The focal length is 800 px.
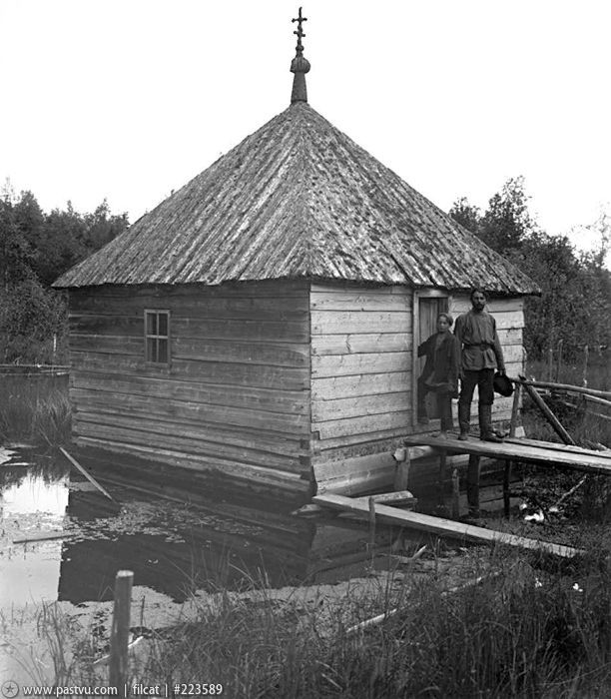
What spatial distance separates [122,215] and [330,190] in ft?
164

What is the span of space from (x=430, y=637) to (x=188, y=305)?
8.65 meters

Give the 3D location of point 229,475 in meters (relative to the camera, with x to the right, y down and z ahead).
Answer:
(-1.19, 1.97, 12.42)

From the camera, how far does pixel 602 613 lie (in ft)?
19.1

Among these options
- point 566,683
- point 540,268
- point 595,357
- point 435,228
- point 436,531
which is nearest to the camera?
point 566,683

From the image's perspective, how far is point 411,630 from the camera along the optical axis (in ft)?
18.3

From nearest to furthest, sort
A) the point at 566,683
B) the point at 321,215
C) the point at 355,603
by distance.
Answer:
the point at 566,683, the point at 355,603, the point at 321,215

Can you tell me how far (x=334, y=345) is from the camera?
37.4 ft

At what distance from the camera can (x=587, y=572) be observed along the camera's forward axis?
7023 millimetres

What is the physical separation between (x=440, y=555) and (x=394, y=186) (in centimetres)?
789

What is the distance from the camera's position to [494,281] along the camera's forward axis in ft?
45.3

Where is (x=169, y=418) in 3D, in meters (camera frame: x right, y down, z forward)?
(-2.32, 1.18, 13.55)

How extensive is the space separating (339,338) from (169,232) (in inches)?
179

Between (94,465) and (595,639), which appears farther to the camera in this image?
(94,465)

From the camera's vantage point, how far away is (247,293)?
39.5ft

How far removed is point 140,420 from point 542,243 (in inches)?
771

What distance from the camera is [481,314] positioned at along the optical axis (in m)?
11.6

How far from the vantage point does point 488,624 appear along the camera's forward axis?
5.61m

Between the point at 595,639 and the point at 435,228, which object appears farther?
the point at 435,228

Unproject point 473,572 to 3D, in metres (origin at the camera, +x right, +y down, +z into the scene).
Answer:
(1.46, 1.93, 6.89)

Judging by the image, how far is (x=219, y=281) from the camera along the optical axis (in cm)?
1171

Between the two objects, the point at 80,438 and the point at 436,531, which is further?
the point at 80,438

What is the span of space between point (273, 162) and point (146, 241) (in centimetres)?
277
